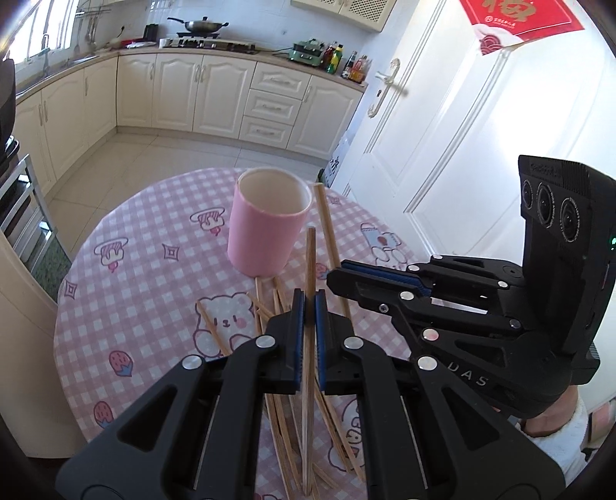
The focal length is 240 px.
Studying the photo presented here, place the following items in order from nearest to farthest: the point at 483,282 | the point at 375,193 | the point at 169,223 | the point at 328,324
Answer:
the point at 328,324, the point at 483,282, the point at 169,223, the point at 375,193

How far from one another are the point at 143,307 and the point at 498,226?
1.889 ft

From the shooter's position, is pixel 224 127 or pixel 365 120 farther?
pixel 224 127

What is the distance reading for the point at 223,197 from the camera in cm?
35.5

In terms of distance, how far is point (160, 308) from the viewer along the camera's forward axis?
21.3 cm

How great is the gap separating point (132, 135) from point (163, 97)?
456 mm

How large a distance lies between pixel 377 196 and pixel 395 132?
21.5 centimetres

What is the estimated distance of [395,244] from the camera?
16.58 inches

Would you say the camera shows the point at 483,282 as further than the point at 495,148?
No

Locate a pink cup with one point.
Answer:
[266, 223]

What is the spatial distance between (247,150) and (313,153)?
543 millimetres

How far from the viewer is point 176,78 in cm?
126.9

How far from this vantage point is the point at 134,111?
1.377m

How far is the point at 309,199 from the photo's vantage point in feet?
0.792

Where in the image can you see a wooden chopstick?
(310, 269)

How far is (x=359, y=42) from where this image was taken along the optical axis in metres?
1.562

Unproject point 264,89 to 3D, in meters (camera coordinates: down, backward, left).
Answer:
(-1.066, -1.455, 0.329)

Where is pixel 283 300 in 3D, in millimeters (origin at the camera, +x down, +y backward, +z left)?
(75, -272, 31)

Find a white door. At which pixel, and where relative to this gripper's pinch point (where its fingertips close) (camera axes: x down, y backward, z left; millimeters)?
[443, 135], offset (-284, -348, -326)

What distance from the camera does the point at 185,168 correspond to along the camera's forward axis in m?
1.421
